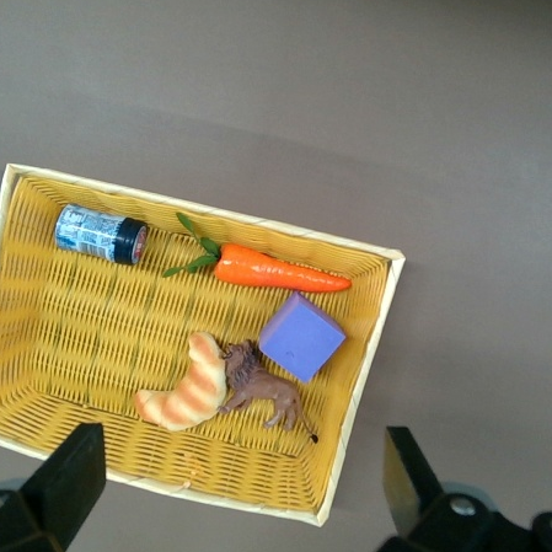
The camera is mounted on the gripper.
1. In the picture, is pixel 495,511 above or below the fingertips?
Below.
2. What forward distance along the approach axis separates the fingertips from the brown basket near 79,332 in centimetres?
35.9 cm.
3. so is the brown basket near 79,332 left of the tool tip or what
Yes.
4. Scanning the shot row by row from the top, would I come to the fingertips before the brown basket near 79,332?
No.
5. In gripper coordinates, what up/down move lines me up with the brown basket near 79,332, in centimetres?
Down: 5.8 cm.
